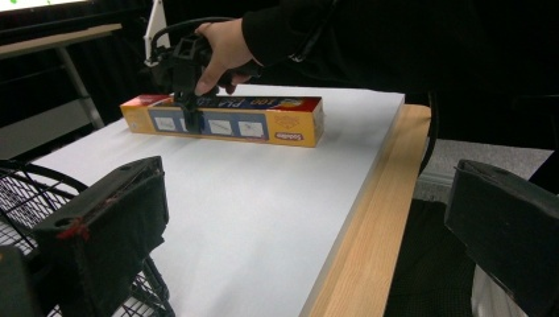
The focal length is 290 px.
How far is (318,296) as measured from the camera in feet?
0.729

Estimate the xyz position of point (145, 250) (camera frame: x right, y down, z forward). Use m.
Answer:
(-0.037, 0.025, 0.079)

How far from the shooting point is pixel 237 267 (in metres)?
0.242

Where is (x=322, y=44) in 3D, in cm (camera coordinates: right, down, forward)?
(4.6, -12.4, 30.9)

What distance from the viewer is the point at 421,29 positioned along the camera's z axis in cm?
25.0

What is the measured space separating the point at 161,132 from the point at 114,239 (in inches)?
17.99

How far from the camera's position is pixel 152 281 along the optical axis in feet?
0.613

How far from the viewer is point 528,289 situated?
6.5 cm

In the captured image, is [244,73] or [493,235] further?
[244,73]

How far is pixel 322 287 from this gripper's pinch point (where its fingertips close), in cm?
15.1

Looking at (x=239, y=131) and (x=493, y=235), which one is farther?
(x=239, y=131)

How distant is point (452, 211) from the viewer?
0.085 m

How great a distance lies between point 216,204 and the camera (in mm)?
315

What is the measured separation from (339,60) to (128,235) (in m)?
0.282

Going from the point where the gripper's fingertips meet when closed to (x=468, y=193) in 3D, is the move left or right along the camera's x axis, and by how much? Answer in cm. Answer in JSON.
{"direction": "right", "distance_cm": 4.3}

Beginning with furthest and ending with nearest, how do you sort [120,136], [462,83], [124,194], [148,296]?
[120,136]
[462,83]
[148,296]
[124,194]

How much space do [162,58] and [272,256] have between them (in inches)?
12.13

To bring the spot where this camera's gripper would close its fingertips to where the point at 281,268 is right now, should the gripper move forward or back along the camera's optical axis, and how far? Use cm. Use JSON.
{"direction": "forward", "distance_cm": 12.2}

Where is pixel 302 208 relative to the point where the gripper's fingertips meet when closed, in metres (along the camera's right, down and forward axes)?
(0.014, 0.043, 0.181)

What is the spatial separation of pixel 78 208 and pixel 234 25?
33.3 cm

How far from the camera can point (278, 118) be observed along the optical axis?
383 mm

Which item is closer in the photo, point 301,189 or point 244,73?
point 301,189

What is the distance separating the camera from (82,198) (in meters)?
0.066

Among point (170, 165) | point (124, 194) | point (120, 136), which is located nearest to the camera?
point (124, 194)

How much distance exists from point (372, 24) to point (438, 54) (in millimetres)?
66

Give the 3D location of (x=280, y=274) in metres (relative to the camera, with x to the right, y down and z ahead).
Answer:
(0.000, 0.093, 0.232)

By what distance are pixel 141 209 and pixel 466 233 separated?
0.297 feet
